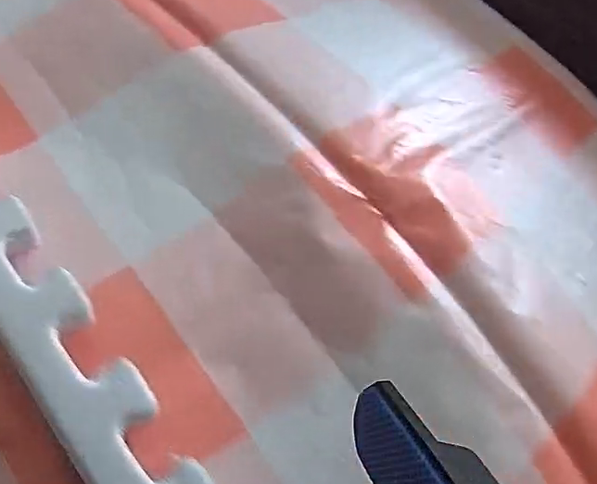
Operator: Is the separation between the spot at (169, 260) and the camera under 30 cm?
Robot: yes
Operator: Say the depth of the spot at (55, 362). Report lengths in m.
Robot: 0.121 m
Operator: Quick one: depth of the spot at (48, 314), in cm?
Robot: 12.6 cm
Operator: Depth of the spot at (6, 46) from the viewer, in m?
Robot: 0.186 m
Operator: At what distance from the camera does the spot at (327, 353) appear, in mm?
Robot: 151 mm
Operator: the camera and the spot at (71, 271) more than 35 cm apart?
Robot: no
